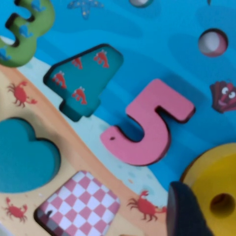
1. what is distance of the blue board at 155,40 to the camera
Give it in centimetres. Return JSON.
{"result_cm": 13.5}
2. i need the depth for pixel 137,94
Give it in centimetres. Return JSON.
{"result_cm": 13.4}
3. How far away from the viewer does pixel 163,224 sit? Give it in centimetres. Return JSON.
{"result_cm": 13.0}
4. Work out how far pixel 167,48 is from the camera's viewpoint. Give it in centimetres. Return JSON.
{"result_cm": 13.4}
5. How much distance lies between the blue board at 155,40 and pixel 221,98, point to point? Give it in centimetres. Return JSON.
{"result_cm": 3.9}
